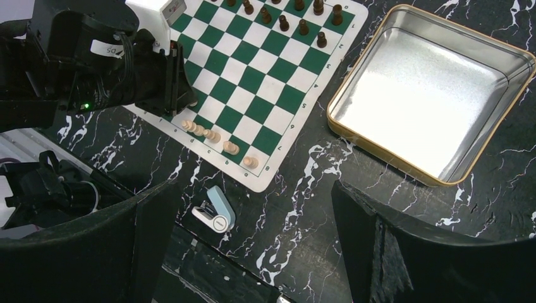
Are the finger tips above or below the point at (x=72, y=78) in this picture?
The finger tips appear below the point at (x=72, y=78) in the picture.
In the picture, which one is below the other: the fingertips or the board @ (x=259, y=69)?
In the picture, the fingertips are below the board @ (x=259, y=69).
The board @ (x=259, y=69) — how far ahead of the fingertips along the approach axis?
It's 12.3 inches.
